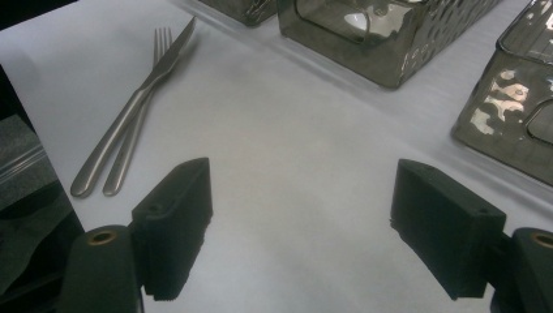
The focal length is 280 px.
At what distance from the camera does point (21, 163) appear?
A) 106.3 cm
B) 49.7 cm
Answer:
A
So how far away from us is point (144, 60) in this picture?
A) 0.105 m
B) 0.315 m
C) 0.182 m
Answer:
B
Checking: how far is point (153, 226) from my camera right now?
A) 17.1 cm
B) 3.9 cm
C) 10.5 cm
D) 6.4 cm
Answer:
D
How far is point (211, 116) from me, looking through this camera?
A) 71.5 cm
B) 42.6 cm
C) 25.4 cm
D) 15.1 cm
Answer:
C
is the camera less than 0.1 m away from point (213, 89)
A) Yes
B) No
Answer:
B
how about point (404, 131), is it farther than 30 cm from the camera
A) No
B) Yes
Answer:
A
